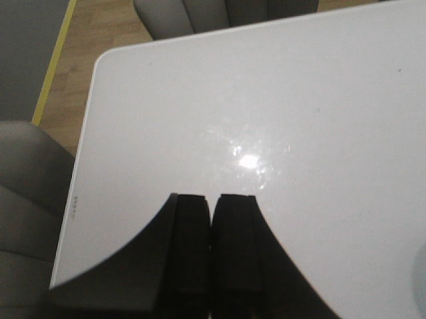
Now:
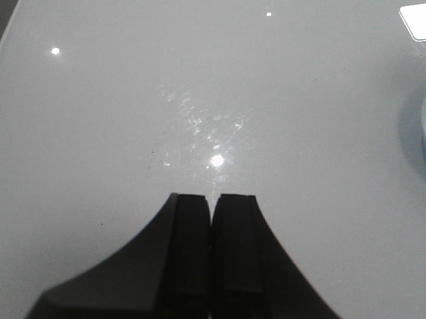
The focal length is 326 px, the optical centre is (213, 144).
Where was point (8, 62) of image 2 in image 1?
[86, 179]
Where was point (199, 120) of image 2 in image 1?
hidden
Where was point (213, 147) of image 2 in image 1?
hidden
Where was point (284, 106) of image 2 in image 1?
[319, 248]
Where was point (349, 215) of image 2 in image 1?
out of view
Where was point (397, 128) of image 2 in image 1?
[414, 282]
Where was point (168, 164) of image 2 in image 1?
hidden
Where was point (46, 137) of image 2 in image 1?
hidden
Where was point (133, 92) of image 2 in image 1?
hidden
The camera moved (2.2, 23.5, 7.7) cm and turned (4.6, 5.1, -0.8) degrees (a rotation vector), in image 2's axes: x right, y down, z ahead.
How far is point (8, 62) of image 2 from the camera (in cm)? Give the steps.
In image 1: (86, 179)
Lens distortion: small
Without the rotation = (86, 179) rotated by (-4.6, -5.1, 0.8) degrees = (49, 206)
Disparity in y = 206 - 62 = 144 px
Pixels from centre = 206 - 144 = 62 px
Depth = (focal length · move down - pixels from centre · move ahead) / disparity = (326 · 23.5 - 62 · 7.7) / 144 = (7661 - 477.4) / 144 = 7183.6 / 144 = 49.9 cm
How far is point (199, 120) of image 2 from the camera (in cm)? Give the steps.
In image 1: hidden, so can't triangulate
Depth by eye ≈ 39.4 cm
